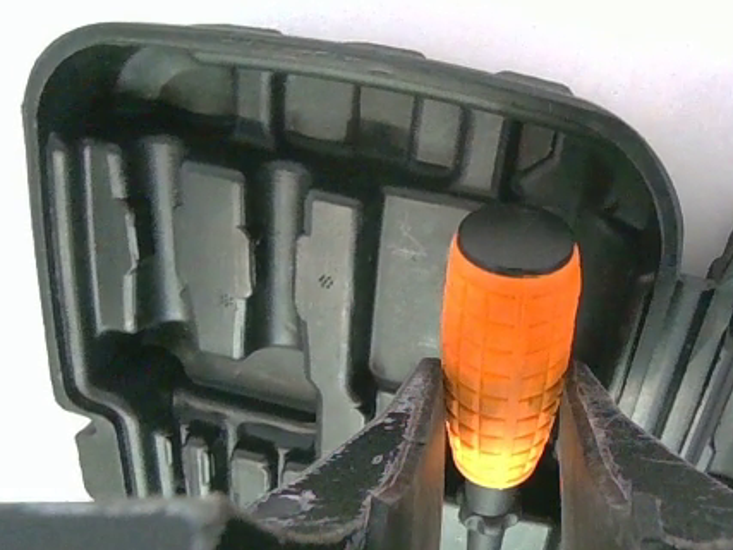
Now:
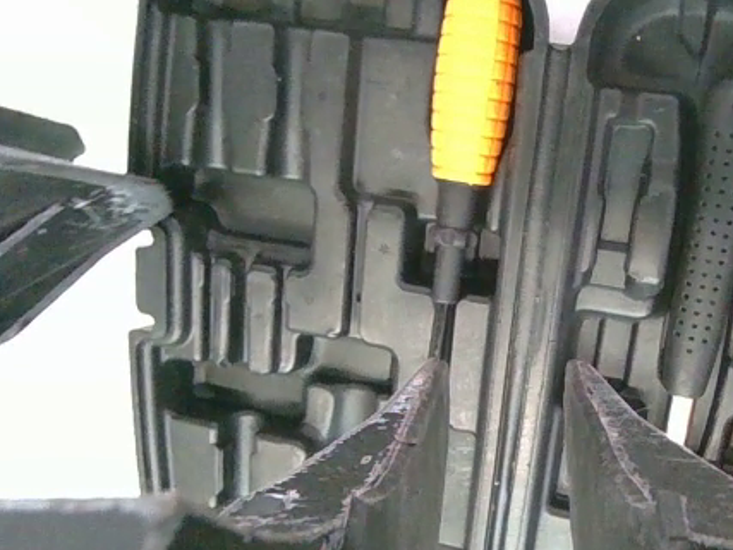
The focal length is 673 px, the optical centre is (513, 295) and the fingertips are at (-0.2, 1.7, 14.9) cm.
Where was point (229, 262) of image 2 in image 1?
[204, 442]
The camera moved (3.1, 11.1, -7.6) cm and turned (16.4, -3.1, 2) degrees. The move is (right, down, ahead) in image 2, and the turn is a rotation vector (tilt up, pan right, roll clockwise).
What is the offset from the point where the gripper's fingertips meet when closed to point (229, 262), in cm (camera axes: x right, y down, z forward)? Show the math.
In image 1: (204, 442)
Lens distortion: small
Without the rotation = (204, 442) rotated by (-16.4, 3.1, -2) degrees = (224, 669)
Disparity in y = 669 - 262 = 407 px
Pixels from centre = 669 - 295 = 374 px
Depth = (focal length * move down - pixels from centre * move ahead) / disparity = (673 * 11.1 - 374 * (-7.6)) / 407 = (7470.3 - (-2842.4)) / 407 = 10312.7 / 407 = 25.3 cm
Right of the camera = (x - centre x) * depth / focal length = (229 - 513) * 25.3 / 673 = -10.7 cm
Down from the camera = (y - centre y) * depth / focal length = (262 - 295) * 25.3 / 673 = -1.2 cm
From the fingertips = (right, down, depth) - fingertips = (-10.7, -1.2, 25.3) - (-0.2, 1.7, 14.9) = (-10.5, -2.9, 10.4) cm
Between the fingers? no
